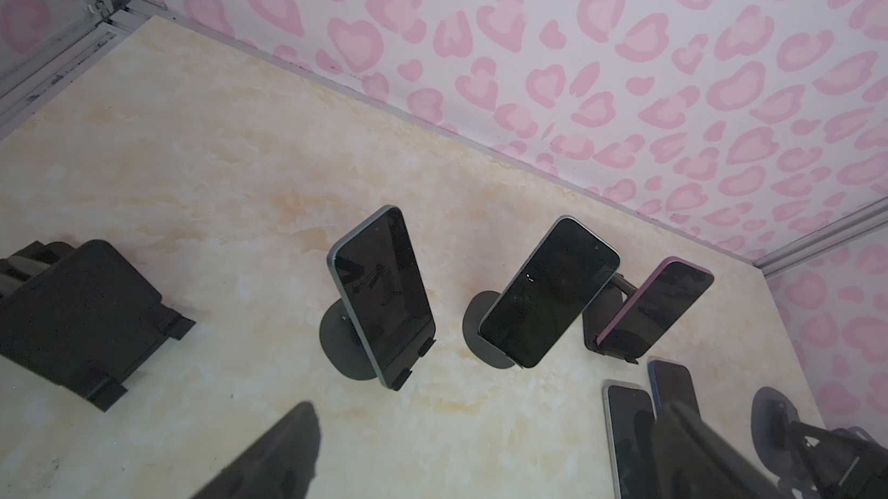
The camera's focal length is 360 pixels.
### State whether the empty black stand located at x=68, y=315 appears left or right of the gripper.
Left!

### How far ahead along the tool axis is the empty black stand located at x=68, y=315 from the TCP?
4.6 inches more.

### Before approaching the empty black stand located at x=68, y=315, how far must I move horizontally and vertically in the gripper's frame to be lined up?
It's 10.2 inches left and 2.5 inches down in the gripper's frame.

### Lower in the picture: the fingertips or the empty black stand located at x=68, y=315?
The fingertips are lower in the picture.

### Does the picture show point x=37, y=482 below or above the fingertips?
In the picture, point x=37, y=482 is below the fingertips.

